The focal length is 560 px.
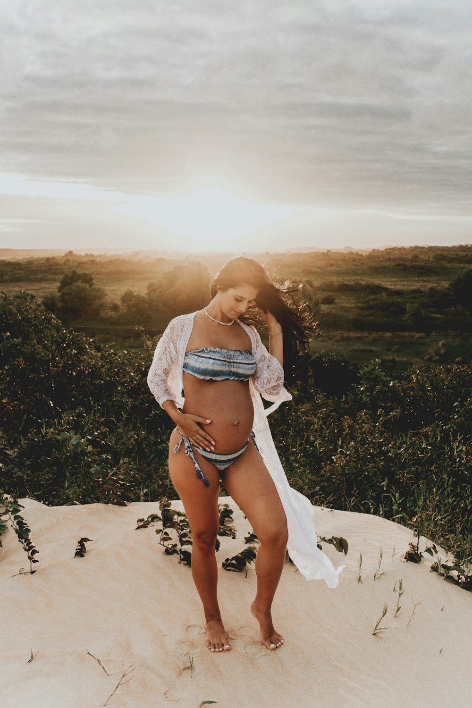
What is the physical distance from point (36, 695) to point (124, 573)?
1.16 metres

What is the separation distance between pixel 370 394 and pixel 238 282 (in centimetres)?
547

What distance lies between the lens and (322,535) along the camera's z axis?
4.48 metres

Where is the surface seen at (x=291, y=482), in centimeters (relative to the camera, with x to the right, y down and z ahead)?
(55, 127, 548)

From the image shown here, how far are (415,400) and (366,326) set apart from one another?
17.3 feet

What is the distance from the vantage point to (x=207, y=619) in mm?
3145

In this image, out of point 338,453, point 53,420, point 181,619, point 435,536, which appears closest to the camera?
point 181,619

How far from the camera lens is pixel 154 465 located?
239 inches

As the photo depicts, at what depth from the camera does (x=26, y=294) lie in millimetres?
8656

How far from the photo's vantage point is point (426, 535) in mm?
4637

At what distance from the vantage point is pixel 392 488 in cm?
543

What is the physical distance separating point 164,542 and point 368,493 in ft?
7.16

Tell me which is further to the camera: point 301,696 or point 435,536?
point 435,536

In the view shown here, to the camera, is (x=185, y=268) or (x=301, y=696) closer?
(x=301, y=696)

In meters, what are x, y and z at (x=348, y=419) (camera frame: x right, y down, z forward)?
(1.32, 0.76, 6.50)

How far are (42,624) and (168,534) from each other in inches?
45.2

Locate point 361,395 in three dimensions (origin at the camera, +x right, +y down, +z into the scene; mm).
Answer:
(1777, 590, 7844)

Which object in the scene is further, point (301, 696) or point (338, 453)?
point (338, 453)

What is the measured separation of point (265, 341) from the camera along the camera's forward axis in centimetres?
1222

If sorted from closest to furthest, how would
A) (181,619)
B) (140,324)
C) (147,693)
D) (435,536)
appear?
1. (147,693)
2. (181,619)
3. (435,536)
4. (140,324)

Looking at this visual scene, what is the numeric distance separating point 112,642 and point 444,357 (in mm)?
10436

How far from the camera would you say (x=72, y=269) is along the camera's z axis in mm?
12672

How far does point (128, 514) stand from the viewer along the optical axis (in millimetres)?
4699
